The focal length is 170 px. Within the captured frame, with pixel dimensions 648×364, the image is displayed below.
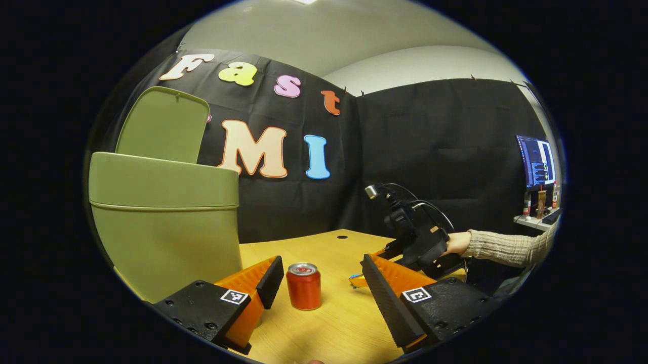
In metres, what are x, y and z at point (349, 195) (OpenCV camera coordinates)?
(0.184, 0.081, 1.097)

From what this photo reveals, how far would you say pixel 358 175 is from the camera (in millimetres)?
1174

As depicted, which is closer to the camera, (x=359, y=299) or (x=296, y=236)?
(x=359, y=299)

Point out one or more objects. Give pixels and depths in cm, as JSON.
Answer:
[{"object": "pop can", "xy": [304, 285], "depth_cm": 18.4}]

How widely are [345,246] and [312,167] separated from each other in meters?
0.515

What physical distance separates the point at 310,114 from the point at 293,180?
0.505 metres

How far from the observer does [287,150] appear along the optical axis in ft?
2.669

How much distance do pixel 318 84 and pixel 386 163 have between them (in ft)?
2.834

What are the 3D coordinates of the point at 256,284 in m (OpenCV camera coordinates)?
(-0.043, 0.074, 0.081)

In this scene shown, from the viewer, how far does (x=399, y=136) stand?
1007mm

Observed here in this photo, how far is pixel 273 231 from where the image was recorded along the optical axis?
741 millimetres

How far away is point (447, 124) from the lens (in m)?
0.749

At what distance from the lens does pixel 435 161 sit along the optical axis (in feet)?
2.690

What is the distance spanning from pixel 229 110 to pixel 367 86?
1.519m

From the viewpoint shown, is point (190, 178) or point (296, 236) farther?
point (296, 236)

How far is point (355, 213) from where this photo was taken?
1.130 meters

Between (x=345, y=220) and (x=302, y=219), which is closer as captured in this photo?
(x=302, y=219)

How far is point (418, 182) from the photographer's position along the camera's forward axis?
0.896 m
